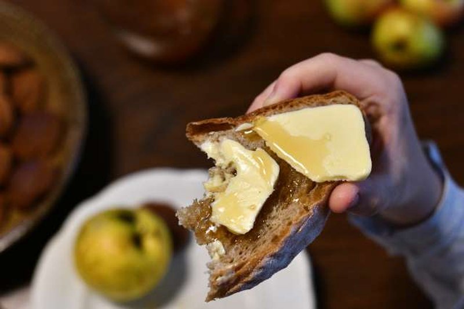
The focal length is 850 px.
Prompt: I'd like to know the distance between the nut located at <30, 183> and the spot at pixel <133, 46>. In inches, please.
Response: Approx. 5.1 inches

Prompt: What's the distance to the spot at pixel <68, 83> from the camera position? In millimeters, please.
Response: Approx. 608 millimeters

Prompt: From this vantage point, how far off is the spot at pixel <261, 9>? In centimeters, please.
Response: Approx. 65.7 centimeters

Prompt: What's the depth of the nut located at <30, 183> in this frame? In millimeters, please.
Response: Approx. 579 millimeters

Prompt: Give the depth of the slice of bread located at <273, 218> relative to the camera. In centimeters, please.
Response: Approx. 40.9 centimeters

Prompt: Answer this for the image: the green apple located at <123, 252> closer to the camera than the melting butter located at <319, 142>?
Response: No

